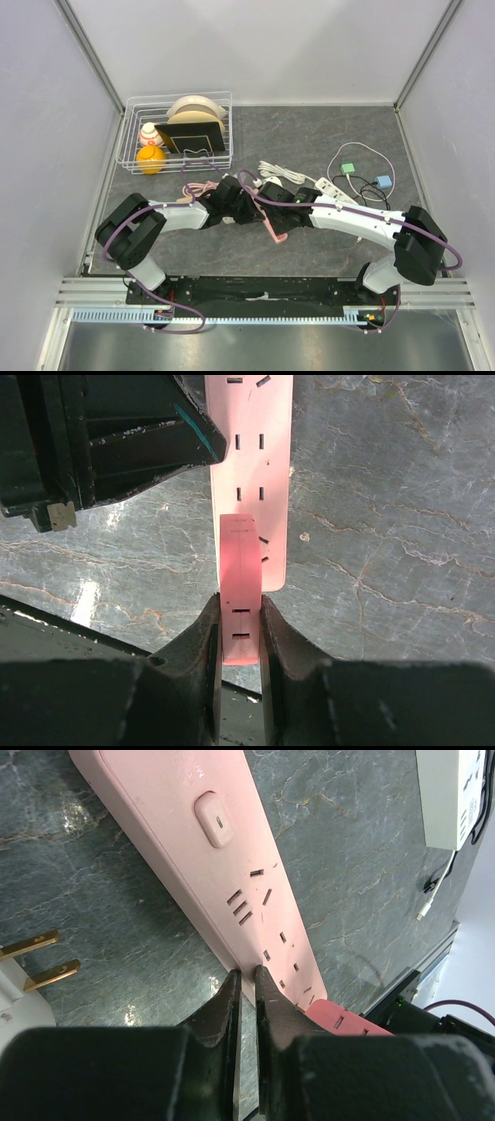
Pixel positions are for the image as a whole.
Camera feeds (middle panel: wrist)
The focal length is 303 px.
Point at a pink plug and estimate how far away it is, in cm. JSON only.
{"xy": [240, 568], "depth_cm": 11.8}
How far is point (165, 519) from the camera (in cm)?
20.6
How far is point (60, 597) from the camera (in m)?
0.23
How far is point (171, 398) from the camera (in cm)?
11.6
